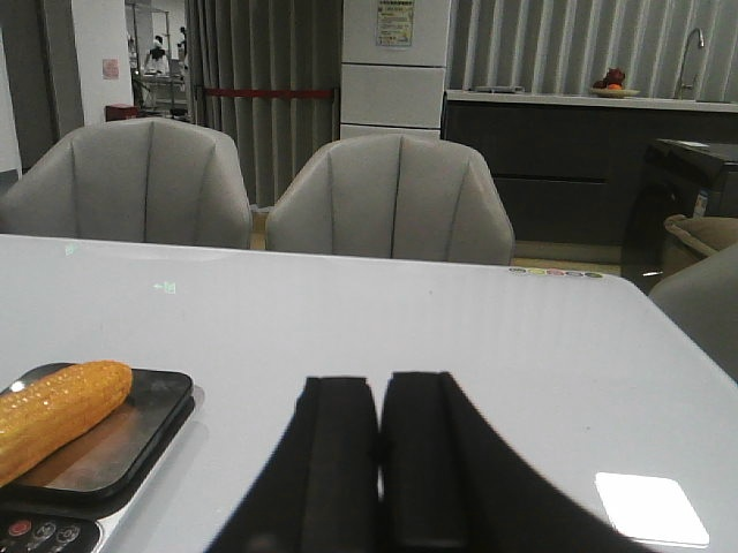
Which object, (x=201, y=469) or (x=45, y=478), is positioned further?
(x=201, y=469)

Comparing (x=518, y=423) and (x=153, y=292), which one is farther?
(x=153, y=292)

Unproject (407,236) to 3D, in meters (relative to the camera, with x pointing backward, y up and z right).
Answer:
(-1.158, 0.054, 0.086)

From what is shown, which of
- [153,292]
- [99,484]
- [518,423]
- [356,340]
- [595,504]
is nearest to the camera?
[99,484]

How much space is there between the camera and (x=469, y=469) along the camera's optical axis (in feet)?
0.269

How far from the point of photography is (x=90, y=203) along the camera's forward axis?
1170mm

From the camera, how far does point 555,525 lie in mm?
69

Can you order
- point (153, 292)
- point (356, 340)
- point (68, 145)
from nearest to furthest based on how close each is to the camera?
1. point (356, 340)
2. point (153, 292)
3. point (68, 145)

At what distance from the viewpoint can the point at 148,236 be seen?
121.0 centimetres

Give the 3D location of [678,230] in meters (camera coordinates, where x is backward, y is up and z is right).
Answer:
(-1.531, 0.086, 0.837)

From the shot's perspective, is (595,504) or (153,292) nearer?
(595,504)

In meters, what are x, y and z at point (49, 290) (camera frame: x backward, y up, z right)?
(-0.716, -0.035, -0.396)

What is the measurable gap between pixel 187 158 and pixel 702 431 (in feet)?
3.315

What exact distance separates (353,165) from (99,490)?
2.952ft

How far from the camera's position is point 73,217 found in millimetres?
1157

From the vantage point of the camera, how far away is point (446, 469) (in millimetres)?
89

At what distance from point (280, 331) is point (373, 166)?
613 mm

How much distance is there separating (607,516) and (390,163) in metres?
0.883

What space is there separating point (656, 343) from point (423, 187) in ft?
1.958

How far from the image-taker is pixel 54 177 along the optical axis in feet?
3.711

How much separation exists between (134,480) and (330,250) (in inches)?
32.24

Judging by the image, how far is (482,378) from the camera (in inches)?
21.49

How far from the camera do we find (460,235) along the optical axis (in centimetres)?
108.9
